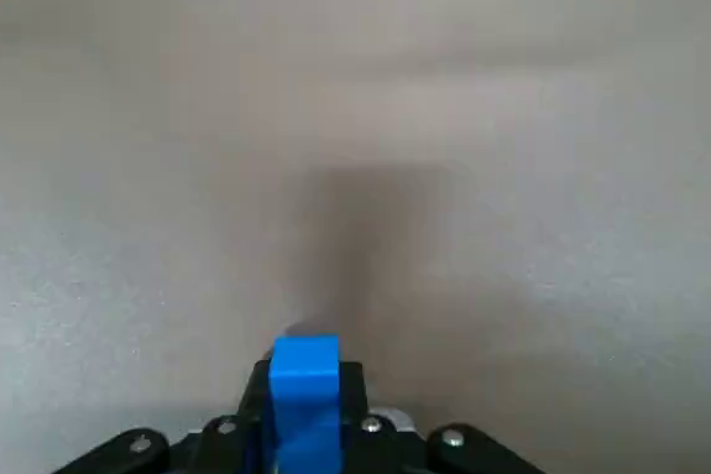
Tell me the gap between the fingertips and the blue cube seen at (x=307, y=402).
2.8cm
